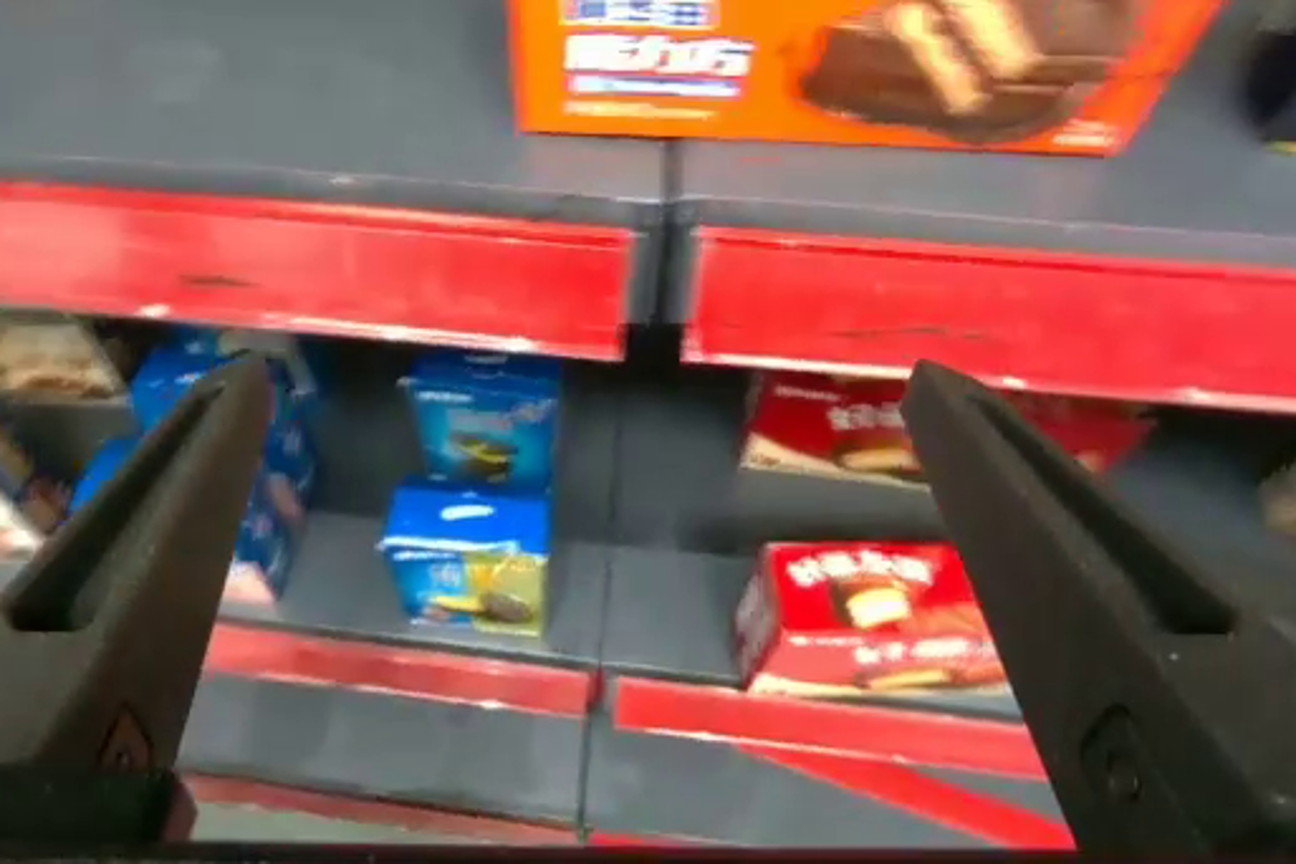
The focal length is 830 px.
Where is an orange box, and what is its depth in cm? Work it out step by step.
Pixel: (918, 51)
Opposite edges: (514, 54), (1186, 54)
Size in the image = 1186 - 514 = 672 px
True size ~ 17.3 cm
Depth = focal length * true size / size in the image = 830 * 17.3 / 672 = 21.4 cm
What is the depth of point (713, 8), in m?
0.215
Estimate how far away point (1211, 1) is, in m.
0.196
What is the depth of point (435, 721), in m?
0.687
